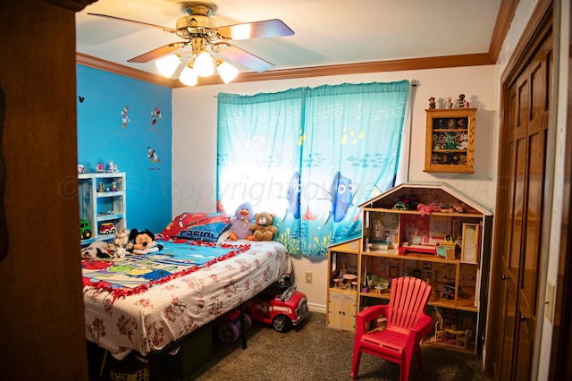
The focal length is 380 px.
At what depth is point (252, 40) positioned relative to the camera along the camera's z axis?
2.93 m

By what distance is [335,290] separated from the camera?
3.44 m

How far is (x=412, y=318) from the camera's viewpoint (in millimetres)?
2770

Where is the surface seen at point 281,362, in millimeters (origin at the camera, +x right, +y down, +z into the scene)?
(-30, 1301, 2859)

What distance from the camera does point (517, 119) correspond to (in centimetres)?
212

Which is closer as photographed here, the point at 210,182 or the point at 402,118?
the point at 402,118

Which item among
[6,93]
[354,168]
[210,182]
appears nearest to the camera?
[6,93]

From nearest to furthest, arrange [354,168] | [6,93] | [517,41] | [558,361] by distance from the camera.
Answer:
[6,93] < [558,361] < [517,41] < [354,168]

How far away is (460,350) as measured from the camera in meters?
3.08

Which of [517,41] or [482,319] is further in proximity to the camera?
[482,319]

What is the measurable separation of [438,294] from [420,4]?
2.34m

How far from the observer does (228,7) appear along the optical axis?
7.66 feet

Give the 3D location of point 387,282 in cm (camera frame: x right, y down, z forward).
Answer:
(93, 84, 347)

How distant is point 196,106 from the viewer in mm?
4375

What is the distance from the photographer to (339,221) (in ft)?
12.0

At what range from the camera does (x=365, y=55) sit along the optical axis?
3299mm

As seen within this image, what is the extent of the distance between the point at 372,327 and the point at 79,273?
2.89 meters

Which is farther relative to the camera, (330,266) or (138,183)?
(138,183)

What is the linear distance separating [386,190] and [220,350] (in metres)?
1.99

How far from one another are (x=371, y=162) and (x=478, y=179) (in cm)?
92

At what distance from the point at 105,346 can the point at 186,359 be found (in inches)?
23.1

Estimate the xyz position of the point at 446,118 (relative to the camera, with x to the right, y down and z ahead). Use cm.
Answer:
(136, -61, 320)

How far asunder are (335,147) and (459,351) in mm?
2051
